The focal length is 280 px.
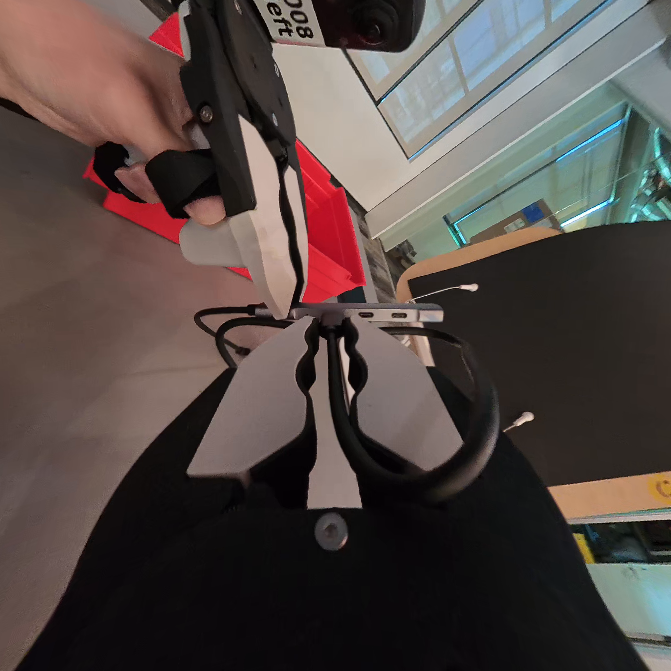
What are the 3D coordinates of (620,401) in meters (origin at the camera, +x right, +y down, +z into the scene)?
(0.302, 0.070, 0.298)

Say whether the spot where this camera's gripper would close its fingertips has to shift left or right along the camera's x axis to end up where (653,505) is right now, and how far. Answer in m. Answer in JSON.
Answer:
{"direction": "right", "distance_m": 0.297}

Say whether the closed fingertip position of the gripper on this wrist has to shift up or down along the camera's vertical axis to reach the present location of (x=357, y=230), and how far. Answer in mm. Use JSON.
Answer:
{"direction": "up", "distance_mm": 283}

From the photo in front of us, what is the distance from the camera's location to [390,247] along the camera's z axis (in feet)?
12.16

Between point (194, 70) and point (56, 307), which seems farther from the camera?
point (56, 307)

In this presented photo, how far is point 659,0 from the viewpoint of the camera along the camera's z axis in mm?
2188

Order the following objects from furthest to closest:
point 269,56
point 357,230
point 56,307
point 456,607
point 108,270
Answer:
point 357,230 → point 108,270 → point 56,307 → point 269,56 → point 456,607

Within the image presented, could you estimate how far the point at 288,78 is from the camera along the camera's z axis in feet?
7.45

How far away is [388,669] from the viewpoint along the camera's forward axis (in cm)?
3.7

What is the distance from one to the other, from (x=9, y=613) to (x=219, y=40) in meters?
0.28

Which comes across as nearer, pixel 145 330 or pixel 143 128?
pixel 143 128

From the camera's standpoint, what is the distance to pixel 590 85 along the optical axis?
7.745 ft

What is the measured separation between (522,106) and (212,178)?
378.0 cm

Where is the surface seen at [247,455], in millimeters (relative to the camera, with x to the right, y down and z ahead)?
(-21, 29, 67)

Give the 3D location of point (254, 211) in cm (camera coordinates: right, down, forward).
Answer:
(-3.6, -5.5, 12.5)

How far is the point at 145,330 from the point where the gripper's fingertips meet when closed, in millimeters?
187

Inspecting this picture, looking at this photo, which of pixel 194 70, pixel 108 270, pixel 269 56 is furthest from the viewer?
pixel 108 270

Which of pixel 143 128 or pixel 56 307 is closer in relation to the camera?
pixel 143 128

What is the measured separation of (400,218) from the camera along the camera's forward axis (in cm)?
326.3

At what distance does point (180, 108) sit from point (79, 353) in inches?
6.85

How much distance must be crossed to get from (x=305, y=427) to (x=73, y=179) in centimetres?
31.9

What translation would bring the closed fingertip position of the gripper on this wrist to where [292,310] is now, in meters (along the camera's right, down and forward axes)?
(-0.023, -0.008, 0.017)

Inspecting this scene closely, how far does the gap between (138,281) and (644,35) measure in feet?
13.04

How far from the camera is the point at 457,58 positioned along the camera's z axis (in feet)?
7.97

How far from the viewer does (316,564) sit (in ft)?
0.15

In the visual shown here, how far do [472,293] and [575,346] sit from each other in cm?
12.9

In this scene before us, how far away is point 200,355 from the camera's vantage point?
271 mm
